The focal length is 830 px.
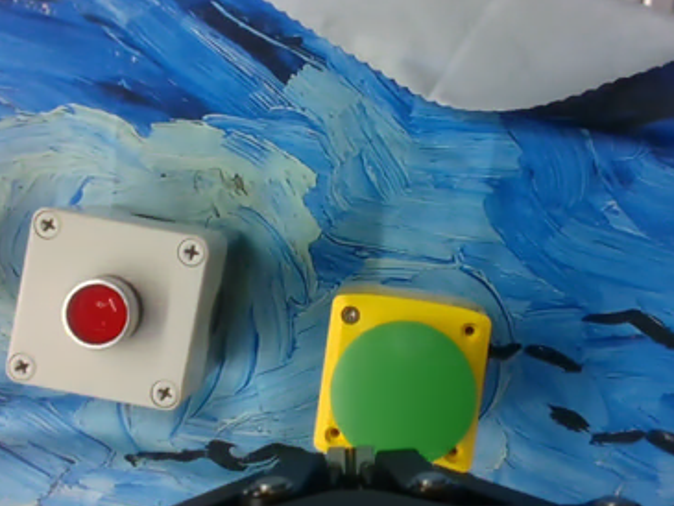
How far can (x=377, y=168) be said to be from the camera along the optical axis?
41.2 centimetres

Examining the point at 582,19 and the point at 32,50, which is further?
the point at 32,50

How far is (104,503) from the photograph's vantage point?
0.431 meters

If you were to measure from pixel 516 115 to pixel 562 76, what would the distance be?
29mm

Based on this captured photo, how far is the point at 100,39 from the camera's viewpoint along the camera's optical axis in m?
0.417

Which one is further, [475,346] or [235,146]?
[235,146]

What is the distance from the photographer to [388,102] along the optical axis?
412 millimetres

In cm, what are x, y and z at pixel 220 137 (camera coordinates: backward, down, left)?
(-41.8, -5.8, 5.8)

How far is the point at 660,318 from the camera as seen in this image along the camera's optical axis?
412 millimetres

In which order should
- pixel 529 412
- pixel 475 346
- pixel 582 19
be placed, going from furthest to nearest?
pixel 529 412
pixel 582 19
pixel 475 346

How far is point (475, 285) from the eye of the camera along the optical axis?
16.35 inches

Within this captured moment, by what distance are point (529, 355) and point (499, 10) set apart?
170 millimetres

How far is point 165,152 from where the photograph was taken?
41.9 cm

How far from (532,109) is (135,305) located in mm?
209

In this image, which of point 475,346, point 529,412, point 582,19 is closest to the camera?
point 475,346

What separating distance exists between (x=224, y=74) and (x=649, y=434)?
0.278 metres

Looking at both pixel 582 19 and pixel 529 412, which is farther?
pixel 529 412

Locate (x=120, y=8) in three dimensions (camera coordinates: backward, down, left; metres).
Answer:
(-0.415, -0.121, 0.107)

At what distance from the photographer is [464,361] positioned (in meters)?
0.336

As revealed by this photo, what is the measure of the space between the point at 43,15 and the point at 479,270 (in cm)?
25.0

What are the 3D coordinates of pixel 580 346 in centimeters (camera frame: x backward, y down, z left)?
(-41.5, 4.7, -12.2)

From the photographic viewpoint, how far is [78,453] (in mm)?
430

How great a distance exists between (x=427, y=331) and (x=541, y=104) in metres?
0.135
